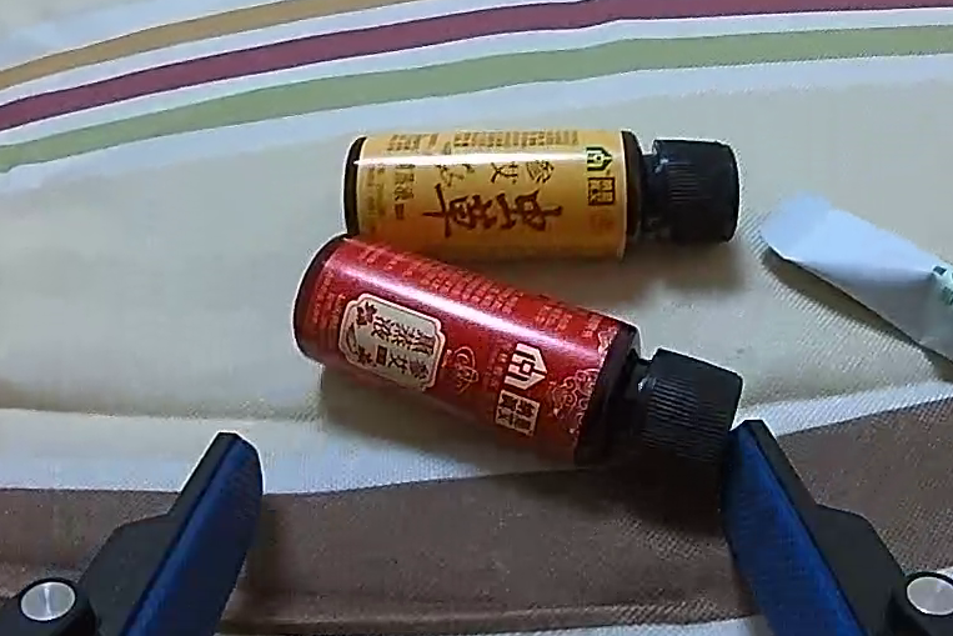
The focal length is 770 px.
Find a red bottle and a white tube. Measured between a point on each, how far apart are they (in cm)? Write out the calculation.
Red bottle: at (556, 376), depth ~ 11.2 cm
White tube: at (946, 308), depth ~ 11.9 cm
Offset in the image plane ~ 7.2 cm
Depth offset = 11.9 - 11.2 = 0.7 cm
Straight-line distance = sqrt(offset in the image plane**2 + depth offset**2) = sqrt(7.2**2 + 0.7**2) = 7.2 cm
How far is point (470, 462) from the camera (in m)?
0.12
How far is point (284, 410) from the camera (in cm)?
13.3
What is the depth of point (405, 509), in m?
0.12
